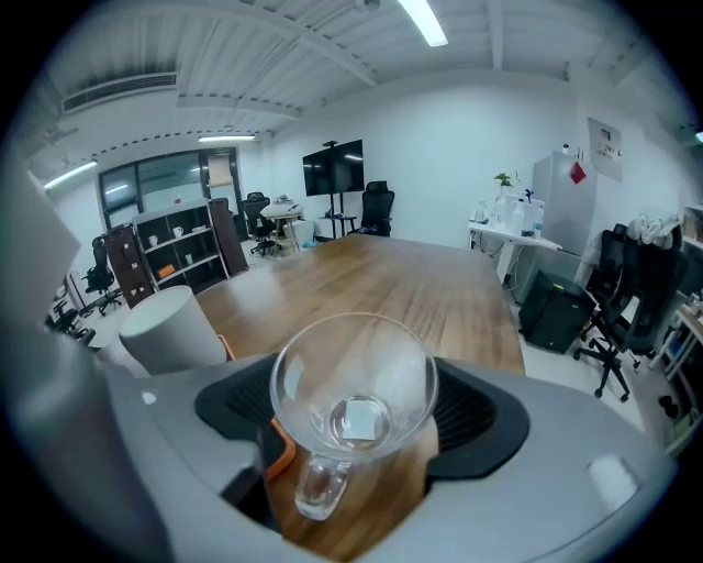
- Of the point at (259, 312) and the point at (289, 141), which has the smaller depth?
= point at (259, 312)
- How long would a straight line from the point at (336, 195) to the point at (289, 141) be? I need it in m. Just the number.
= 1.97
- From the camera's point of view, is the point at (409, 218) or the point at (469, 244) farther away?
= point at (409, 218)
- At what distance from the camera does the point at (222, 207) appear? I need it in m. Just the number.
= 1.41
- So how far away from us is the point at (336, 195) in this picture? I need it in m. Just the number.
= 2.81
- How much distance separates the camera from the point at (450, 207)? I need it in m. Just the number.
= 1.85
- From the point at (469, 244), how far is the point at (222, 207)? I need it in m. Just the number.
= 2.91
